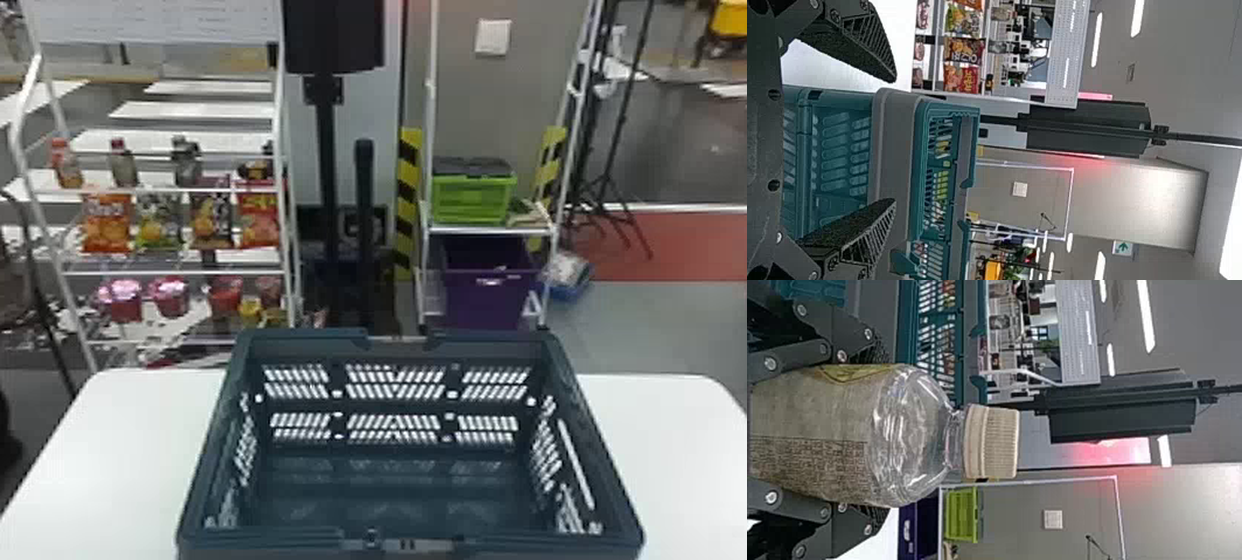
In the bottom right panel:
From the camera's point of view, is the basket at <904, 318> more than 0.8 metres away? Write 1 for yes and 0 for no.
0

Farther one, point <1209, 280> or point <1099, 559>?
point <1209, 280>

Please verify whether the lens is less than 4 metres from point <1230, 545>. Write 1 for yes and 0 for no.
1

